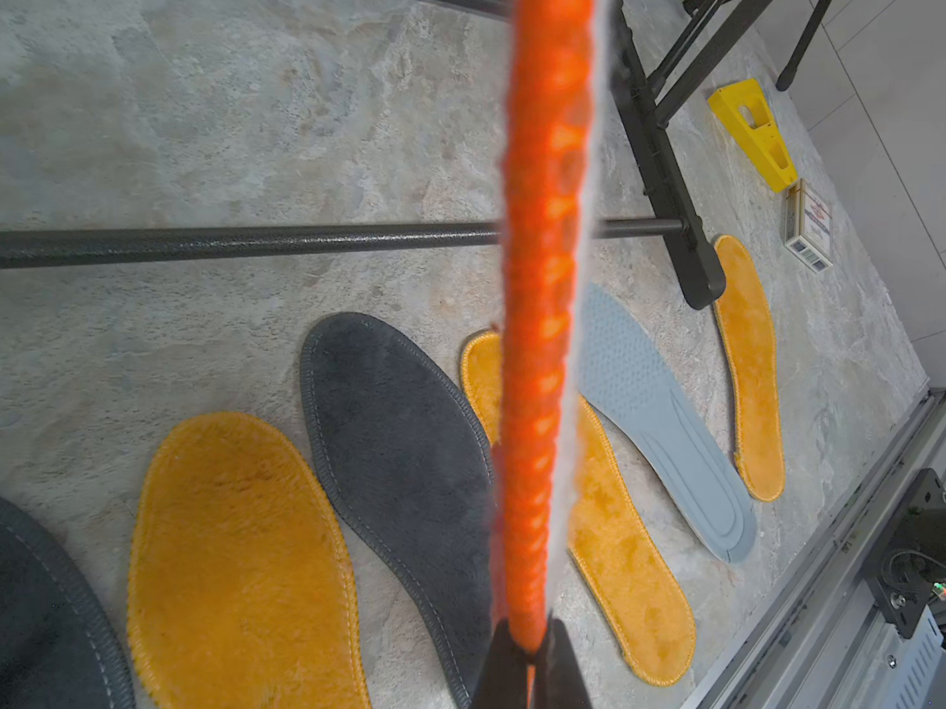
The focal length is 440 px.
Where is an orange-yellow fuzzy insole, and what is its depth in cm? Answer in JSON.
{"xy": [743, 314], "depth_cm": 41.9}
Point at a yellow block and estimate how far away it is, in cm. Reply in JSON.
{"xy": [760, 140], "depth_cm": 50.2}
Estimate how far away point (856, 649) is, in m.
0.377
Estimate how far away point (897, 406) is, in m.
0.531
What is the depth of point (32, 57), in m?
0.202
